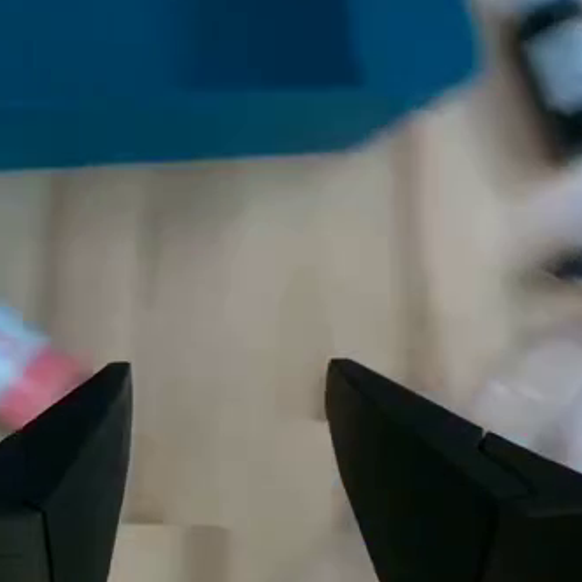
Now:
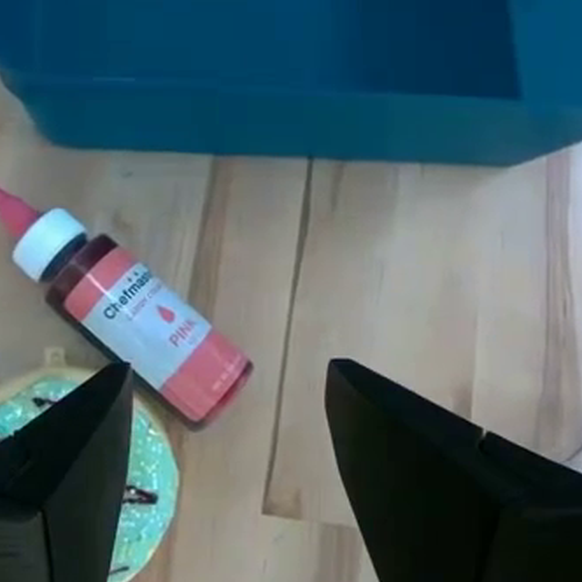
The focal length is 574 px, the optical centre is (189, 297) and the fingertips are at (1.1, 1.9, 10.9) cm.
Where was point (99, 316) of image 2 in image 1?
out of view
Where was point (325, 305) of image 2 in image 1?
[175, 306]
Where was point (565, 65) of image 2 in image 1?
[393, 47]
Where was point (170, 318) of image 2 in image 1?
out of view
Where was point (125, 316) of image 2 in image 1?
out of view
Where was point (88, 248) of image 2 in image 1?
out of view
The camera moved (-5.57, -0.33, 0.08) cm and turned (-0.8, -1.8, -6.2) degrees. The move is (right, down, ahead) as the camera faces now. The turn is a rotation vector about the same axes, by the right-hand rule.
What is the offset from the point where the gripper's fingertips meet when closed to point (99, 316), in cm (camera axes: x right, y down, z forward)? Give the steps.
Same point in image 1: out of view, so can't triangulate
Estimated depth ≈ 19.9 cm
Right of the camera = (x − centre x) × depth / focal length = (99 − 189) × 19.9 / 574 = -3.1 cm
Down from the camera = (y − centre y) × depth / focal length = (316 − 297) × 19.9 / 574 = 0.7 cm
Offset = (right, down, depth) − fingertips = (-3.1, 0.7, 19.9) − (1.1, 1.9, 10.9) = (-4.2, -1.2, 9.0) cm
Would the fingertips close on that exact spot? no
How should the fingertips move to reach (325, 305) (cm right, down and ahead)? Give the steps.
Same point in image 1: (175, 306)
Lens distortion: small
With the camera's turn undone = (175, 306) rotated by (0.8, 1.8, 6.2) degrees = (193, 297)
Shift in x = 193 − 325 = -132 px
Pixels from centre = 193 − 189 = 4 px
Depth = (focal length × move right − pixels from centre × move ahead) / shift = (574 × (-5.57) − 4 × 0.08) / (-132) = (-3197.18 − 0.32) / (-132) = -3197.5 / (-132) = 24.2 cm
Right of the camera = (x − centre x) × depth / focal length = (325 − 189) × 24.2 / 574 = 5.7 cm
Down from the camera = (y − centre y) × depth / focal length = (305 − 297) × 24.2 / 574 = 0.3 cm
Offset = (right, down, depth) − fingertips = (5.7, 0.3, 24.2) − (1.1, 1.9, 10.9) = (4.6, -1.6, 13.3) cm
Would the fingertips close on that exact spot? no
